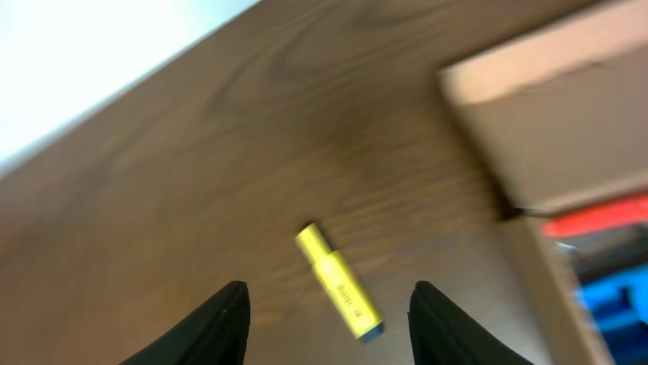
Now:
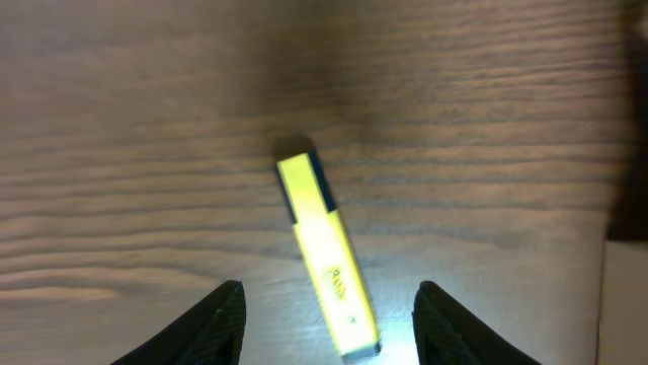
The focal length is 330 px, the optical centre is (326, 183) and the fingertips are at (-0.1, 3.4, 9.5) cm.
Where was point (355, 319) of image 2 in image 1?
[361, 314]
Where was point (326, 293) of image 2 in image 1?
[340, 301]
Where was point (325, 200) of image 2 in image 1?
[330, 247]
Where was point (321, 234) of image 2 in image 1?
[329, 266]
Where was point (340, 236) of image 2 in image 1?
[340, 265]
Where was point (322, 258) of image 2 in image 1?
[333, 280]
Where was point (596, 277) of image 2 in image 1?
[503, 249]
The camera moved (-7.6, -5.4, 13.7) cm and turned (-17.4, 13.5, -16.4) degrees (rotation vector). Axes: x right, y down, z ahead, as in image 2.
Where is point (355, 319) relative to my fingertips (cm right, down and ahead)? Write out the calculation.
Same point in image 1: (361, 314)
Lens distortion: small
With the camera's turn undone = (361, 314) rotated by (17.4, -13.5, 16.4) degrees = (261, 203)
Shift in y = 203 - 319 = -116 px
Pixels from centre = 203 - 183 = 20 px
Depth = (focal length · move down - pixels from centre · move ahead) / shift = (330 · (-5.4) - 20 · 13.7) / (-116) = (-1782 - 274) / (-116) = -2056 / (-116) = 17.7 cm
Right of the camera = (x - centre x) · depth / focal length = (355 - 326) · 17.7 / 330 = 1.6 cm
Down from the camera = (y - centre y) · depth / focal length = (319 - 183) · 17.7 / 330 = 7.3 cm
Offset = (right, down, depth) - fingertips = (1.6, 7.3, 17.7) - (-0.1, 3.4, 9.5) = (1.7, 3.9, 8.2) cm
Would closing now pinch that exact spot? no
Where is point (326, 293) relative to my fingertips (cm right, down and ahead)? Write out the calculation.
Same point in image 1: (340, 301)
Lens distortion: small
With the camera's turn undone = (340, 301) rotated by (17.4, -13.5, 16.4) degrees = (244, 187)
Shift in y = 187 - 293 = -106 px
Pixels from centre = 187 - 183 = 4 px
Depth = (focal length · move down - pixels from centre · move ahead) / shift = (330 · (-5.4) - 4 · 13.7) / (-106) = (-1782 - 54.8) / (-106) = -1836.8 / (-106) = 17.3 cm
Right of the camera = (x - centre x) · depth / focal length = (326 - 326) · 17.3 / 330 = 0.0 cm
Down from the camera = (y - centre y) · depth / focal length = (293 - 183) · 17.3 / 330 = 5.8 cm
Offset = (right, down, depth) - fingertips = (0.0, 5.8, 17.3) - (-0.1, 3.4, 9.5) = (0.1, 2.4, 7.8) cm
Would closing now pinch that exact spot? no
